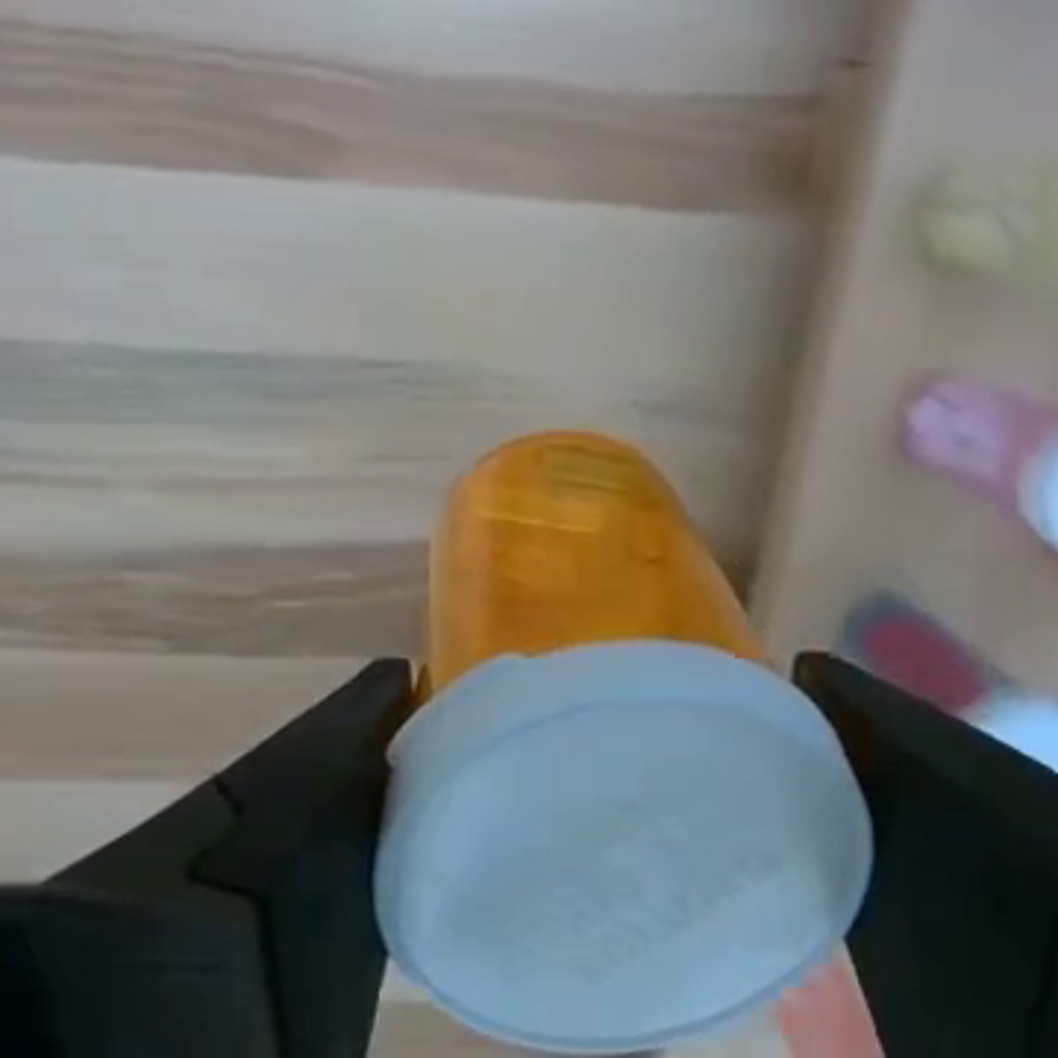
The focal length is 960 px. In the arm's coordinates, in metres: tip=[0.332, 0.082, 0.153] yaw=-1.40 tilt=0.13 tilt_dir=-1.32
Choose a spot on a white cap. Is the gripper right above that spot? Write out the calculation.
White cap: pixel (627, 850)
Going straight down, the gripper lands at: (596, 703)
Error right in the picture ~ -0.004 m
Error up in the picture ~ 0.002 m
Picture right, in the arm's axes = (cos(yaw), sin(yaw)) = (cos(-1.40), sin(-1.40)) = (0.170, -0.985)
Picture up, in the arm's axes = (-sin(yaw), cos(yaw)) = (0.985, 0.170)
Move = error right * picture right + error up * picture up = -0.004 * (0.170, -0.985) + 0.002 * (0.985, 0.170) = (0.001, 0.004) m
New position = tip + move = (0.332, 0.082) + (0.001, 0.004) = (0.333, 0.086) m
Length of the move = sqrt(0.001**2 + 0.004**2) = 0.004 m
Lined up (within 0.02 m)? 0.004 < 0.02, so yes
